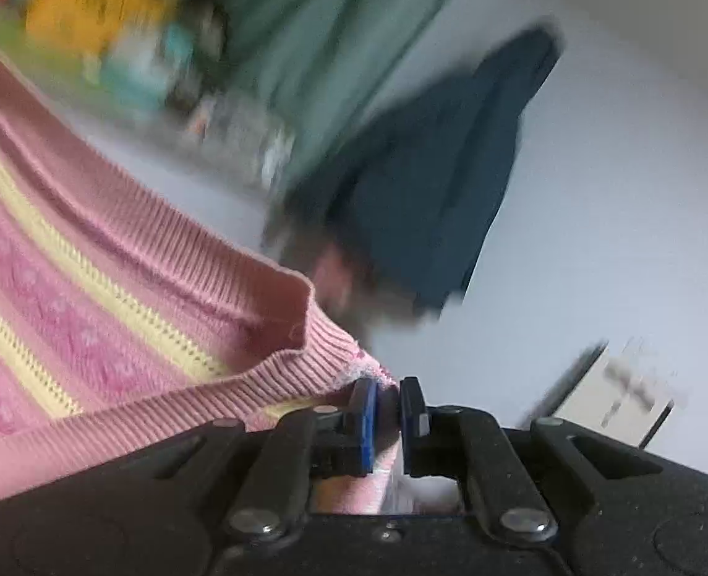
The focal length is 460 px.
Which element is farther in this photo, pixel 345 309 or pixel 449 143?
pixel 345 309

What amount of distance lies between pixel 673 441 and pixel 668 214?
78.2cm

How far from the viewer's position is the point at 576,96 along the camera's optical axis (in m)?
1.40

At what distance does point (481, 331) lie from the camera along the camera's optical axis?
1.50 metres

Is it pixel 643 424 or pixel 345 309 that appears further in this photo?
pixel 345 309

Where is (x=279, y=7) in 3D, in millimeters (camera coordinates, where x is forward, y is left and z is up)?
(1257, 252, 881)

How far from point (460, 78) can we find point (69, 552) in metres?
1.35

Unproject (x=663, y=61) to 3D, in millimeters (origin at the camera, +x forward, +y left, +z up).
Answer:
(1290, -1143, 855)

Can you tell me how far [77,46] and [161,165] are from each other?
40.6cm

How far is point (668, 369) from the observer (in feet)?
4.12

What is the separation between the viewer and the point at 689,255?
4.124 ft

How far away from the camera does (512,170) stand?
1465 mm

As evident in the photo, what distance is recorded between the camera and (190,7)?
111.7cm

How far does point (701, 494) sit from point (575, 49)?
1796 millimetres

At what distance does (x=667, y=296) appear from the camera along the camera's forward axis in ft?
4.20

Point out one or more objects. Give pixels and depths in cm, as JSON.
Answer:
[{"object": "dark garment", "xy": [431, 186], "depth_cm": 121.6}]

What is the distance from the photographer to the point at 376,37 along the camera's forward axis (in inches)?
46.61
